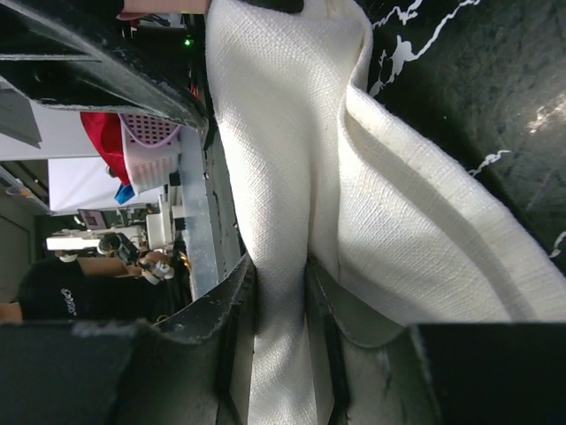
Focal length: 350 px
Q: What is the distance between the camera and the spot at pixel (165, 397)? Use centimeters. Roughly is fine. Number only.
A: 5
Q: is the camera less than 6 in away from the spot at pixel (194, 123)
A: yep
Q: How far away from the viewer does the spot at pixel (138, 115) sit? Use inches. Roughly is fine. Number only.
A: 27
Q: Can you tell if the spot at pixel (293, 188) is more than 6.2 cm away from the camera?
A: yep
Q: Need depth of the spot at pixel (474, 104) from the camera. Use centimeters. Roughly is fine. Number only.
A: 8
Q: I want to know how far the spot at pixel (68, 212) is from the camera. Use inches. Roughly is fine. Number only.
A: 129
